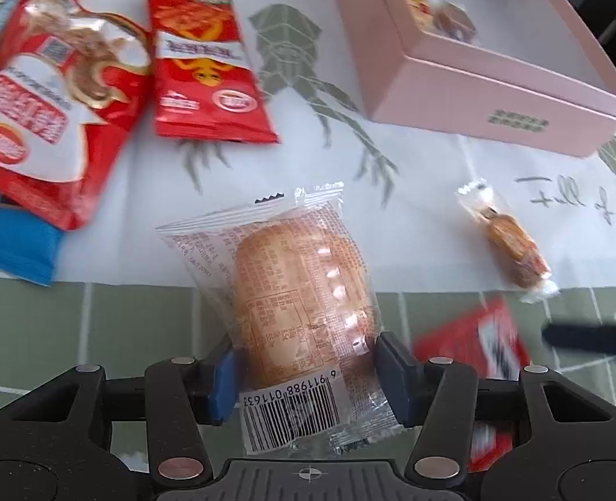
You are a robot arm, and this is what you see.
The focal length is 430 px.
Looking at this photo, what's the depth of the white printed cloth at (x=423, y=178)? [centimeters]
23.4 cm.
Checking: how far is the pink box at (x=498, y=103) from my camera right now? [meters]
0.229 m.
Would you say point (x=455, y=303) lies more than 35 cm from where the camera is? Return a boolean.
False
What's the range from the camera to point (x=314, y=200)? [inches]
5.9 in.
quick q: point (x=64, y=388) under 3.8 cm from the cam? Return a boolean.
False
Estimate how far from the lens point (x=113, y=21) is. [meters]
0.194 m.
